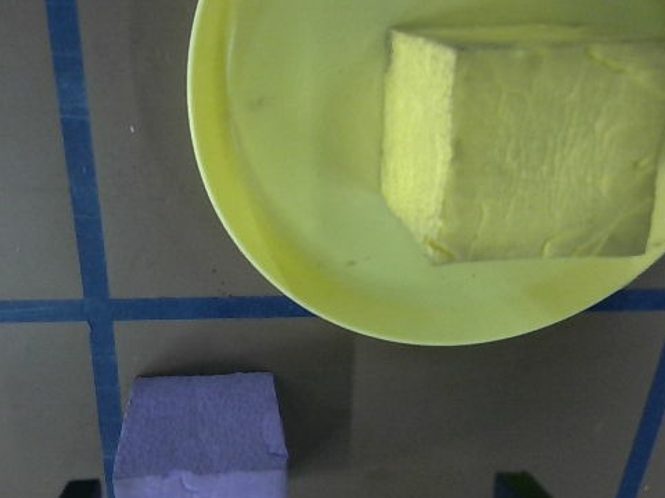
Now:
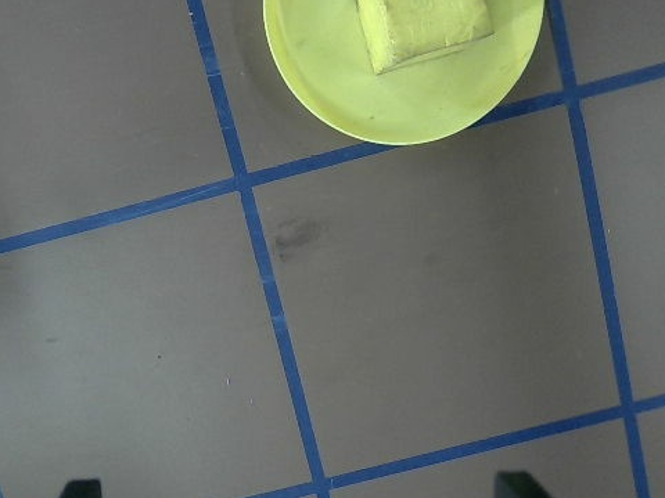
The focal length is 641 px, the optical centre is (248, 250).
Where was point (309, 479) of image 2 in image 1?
out of view
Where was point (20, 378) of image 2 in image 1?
out of view
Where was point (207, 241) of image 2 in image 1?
[19, 384]
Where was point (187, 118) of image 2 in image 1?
[11, 182]
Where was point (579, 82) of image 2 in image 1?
out of view
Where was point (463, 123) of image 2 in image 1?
[505, 325]
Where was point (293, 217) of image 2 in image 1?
[174, 380]
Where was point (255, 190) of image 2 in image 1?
[118, 327]
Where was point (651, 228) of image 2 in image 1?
out of view
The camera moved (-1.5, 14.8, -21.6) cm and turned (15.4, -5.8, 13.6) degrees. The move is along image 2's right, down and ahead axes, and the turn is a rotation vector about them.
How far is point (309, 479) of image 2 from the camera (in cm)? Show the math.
Same point in image 1: out of view, so can't triangulate
Depth ≈ 48.8 cm
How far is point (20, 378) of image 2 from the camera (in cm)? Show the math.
Same point in image 1: out of view, so can't triangulate
Depth ≈ 47.7 cm
